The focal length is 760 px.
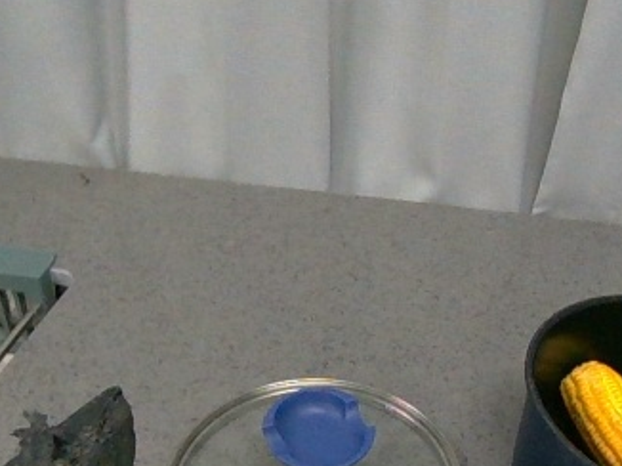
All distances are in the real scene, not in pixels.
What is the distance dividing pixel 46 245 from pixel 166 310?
0.15m

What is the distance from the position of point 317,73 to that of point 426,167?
13.4 cm

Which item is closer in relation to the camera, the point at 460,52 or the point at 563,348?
the point at 563,348

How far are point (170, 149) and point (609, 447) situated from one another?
1.690 ft

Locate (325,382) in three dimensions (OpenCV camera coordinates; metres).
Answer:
(0.010, 0.101, 0.509)

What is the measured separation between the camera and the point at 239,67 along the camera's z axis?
0.70 m

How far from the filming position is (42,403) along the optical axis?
498mm

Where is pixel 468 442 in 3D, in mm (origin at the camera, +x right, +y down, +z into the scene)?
(99, 131, 466)

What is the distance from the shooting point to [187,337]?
0.56 meters

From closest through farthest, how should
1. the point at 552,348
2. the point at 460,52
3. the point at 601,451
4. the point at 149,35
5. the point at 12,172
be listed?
the point at 601,451 < the point at 552,348 < the point at 460,52 < the point at 149,35 < the point at 12,172

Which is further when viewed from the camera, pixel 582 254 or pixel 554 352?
pixel 582 254

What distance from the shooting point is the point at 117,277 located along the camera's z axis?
624mm

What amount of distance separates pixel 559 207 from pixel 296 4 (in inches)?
11.92

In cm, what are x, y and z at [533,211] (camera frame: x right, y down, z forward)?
(21.3, -2.1, 71.7)

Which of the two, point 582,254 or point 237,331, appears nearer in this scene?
point 237,331

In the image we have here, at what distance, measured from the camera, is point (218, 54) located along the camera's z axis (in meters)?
0.70

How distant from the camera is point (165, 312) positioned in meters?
0.58

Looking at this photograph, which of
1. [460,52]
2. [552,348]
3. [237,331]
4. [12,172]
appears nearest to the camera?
[552,348]

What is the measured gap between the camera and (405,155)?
723 millimetres

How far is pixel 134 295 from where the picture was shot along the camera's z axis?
0.60 m

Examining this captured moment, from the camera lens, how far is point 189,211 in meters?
0.71

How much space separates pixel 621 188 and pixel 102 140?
0.51m

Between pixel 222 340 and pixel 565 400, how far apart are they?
0.24m
